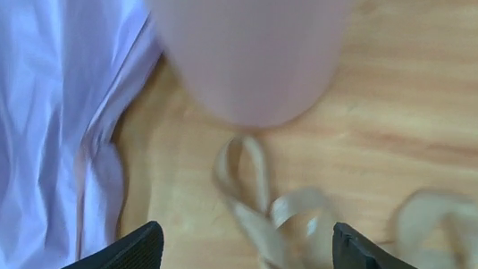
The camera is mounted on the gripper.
If the robot turns its camera a little to the right, does the lilac paper located at [49, 52] move toward the middle of the view?

No.

If the image were rotated 180 degrees, which side would the lilac paper located at [49, 52] be on, left or right?

Right.

